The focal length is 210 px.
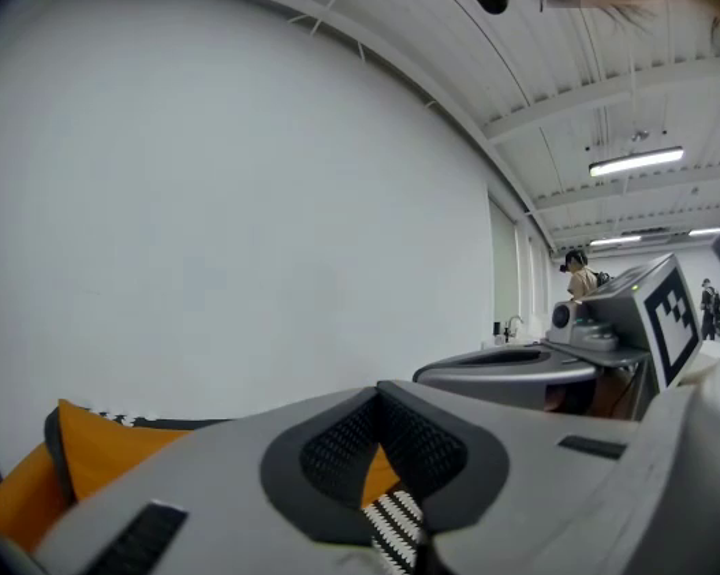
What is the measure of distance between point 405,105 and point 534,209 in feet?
10.297

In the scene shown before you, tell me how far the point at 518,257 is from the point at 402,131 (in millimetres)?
3378

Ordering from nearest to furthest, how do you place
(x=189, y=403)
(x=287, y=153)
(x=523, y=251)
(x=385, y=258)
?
(x=189, y=403)
(x=287, y=153)
(x=385, y=258)
(x=523, y=251)

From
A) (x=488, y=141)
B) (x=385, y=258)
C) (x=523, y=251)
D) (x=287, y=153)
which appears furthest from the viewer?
(x=523, y=251)

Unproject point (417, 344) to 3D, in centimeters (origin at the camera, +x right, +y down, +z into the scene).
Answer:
(31.8, 32.0, 109.8)

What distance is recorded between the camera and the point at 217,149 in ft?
1.925

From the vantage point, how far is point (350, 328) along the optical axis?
2.846ft

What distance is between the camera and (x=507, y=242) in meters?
2.915

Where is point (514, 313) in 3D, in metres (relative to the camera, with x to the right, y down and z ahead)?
(2.587, 0.440, 2.955)

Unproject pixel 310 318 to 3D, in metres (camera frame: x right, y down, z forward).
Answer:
(-0.189, 0.121, 0.774)

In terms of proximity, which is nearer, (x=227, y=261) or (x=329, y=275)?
(x=227, y=261)

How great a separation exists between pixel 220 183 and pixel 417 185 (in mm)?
1123

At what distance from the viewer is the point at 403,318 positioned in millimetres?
1055

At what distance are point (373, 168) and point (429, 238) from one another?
552mm

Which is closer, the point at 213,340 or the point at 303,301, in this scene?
the point at 213,340

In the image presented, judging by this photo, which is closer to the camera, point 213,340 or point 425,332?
point 213,340

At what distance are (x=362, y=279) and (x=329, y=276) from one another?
16.3cm

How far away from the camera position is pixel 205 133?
0.550 meters

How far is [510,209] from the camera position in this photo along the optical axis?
287.3 centimetres

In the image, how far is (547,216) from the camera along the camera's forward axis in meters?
2.996

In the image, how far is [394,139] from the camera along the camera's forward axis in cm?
114.7

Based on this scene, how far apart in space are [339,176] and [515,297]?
3.617m

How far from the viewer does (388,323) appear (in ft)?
3.254
